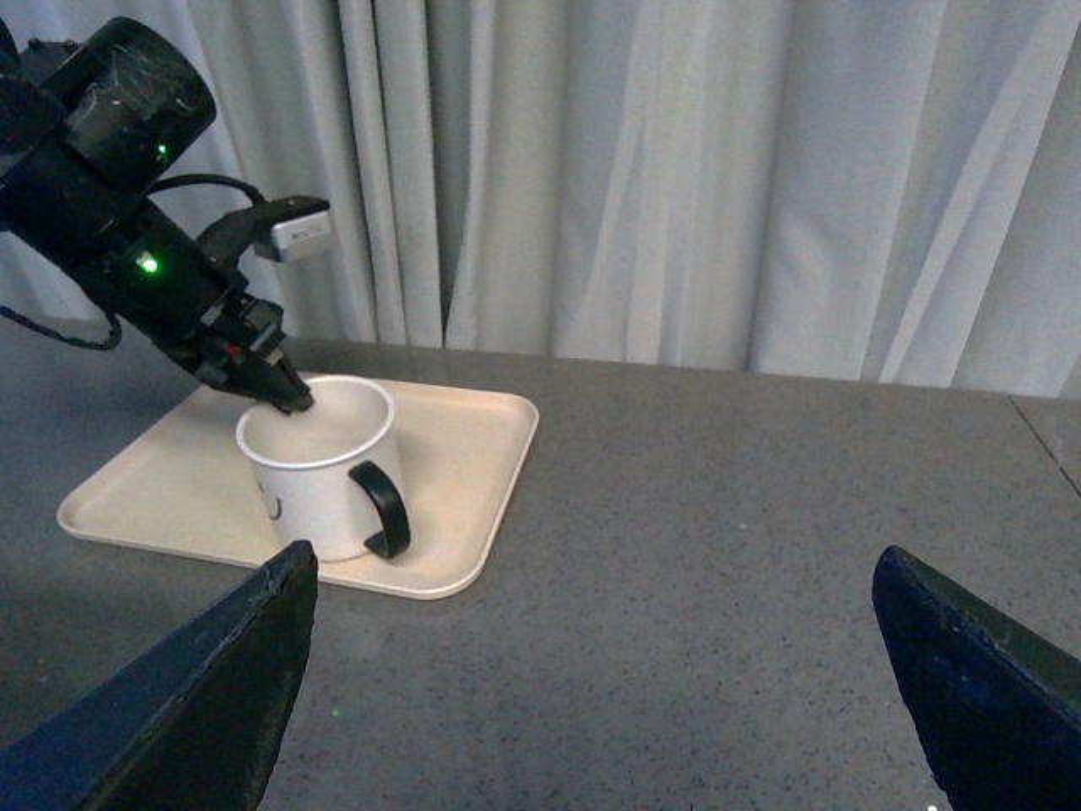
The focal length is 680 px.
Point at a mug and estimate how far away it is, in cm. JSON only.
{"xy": [309, 494], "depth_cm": 39.0}
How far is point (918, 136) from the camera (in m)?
0.47
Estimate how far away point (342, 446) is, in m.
0.47
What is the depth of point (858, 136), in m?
0.48
